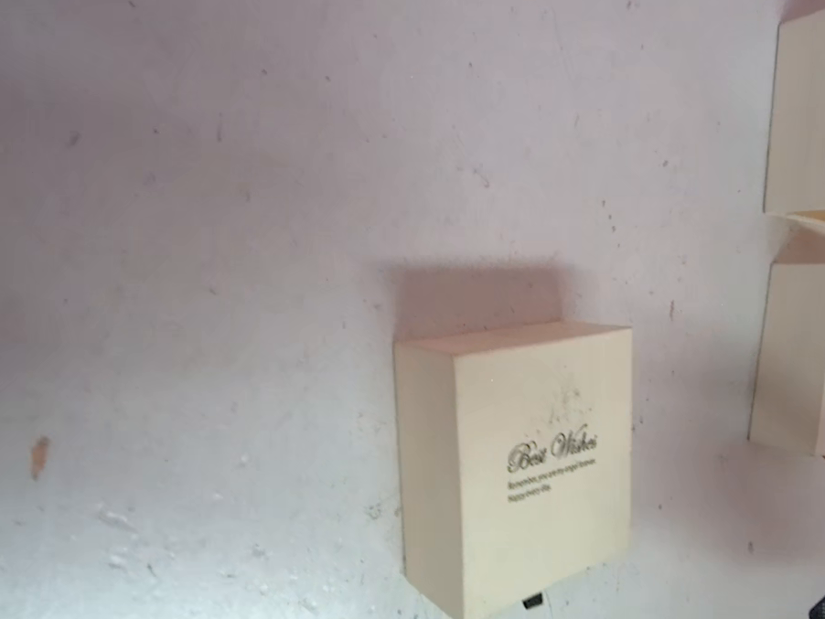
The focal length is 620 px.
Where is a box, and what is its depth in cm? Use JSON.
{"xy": [516, 435], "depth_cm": 19.3}
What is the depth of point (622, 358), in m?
0.217
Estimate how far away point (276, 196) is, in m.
0.176
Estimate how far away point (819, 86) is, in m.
0.301
